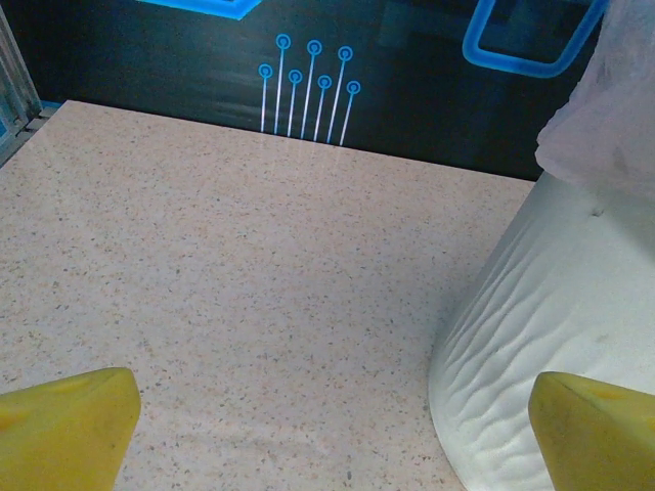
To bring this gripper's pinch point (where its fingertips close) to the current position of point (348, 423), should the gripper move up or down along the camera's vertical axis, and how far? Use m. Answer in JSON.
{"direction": "down", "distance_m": 0.109}

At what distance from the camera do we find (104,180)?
44.1cm

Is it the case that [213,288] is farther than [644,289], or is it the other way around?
[213,288]

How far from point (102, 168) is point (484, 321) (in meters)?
0.432

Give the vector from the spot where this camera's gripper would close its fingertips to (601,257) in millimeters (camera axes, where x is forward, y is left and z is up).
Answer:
(68, -111, 29)

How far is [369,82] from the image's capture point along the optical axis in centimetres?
49.0

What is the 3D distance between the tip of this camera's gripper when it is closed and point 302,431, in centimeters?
24.2

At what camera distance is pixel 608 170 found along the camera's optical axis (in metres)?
0.151

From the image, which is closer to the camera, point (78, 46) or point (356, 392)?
point (356, 392)

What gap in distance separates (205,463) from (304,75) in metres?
0.423

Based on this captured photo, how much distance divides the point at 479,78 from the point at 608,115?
377 mm

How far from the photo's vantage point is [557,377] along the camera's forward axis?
0.084 metres

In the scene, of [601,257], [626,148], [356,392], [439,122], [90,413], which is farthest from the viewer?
[439,122]

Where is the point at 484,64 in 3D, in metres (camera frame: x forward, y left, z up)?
(0.467, -0.186, 0.213)

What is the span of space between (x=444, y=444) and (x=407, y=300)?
139 millimetres

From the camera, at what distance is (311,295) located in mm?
389

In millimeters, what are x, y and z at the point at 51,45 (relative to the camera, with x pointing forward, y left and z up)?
(479, 335, 242)

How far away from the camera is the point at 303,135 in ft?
1.807

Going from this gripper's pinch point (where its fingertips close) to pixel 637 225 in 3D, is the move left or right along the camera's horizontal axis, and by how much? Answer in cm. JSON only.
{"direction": "right", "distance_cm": 11.3}

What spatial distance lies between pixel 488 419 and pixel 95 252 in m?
0.365

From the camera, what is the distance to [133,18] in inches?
17.75

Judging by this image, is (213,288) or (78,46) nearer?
(213,288)

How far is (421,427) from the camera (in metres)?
0.325

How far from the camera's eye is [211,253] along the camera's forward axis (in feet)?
1.320

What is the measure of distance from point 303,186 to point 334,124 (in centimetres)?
10.9

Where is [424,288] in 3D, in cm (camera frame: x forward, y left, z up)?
(41.7, -10.1, -4.6)

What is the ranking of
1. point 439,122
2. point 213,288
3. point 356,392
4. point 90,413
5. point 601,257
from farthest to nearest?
point 439,122 → point 213,288 → point 356,392 → point 601,257 → point 90,413
